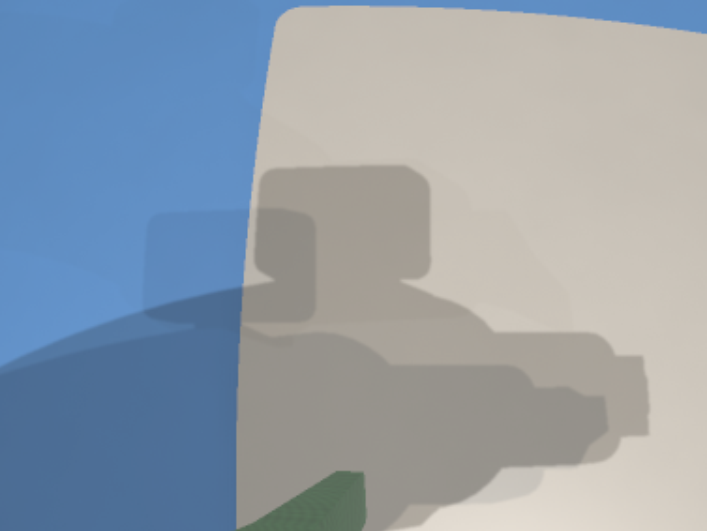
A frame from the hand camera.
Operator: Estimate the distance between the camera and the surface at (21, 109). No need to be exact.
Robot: Roughly 29 centimeters.
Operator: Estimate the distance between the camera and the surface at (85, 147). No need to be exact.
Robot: Roughly 28 centimeters.
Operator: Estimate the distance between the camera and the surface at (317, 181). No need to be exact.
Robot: Roughly 26 centimeters.
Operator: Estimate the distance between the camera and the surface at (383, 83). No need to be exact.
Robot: Roughly 28 centimeters.
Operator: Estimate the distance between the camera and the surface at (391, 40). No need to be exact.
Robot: Roughly 28 centimeters.
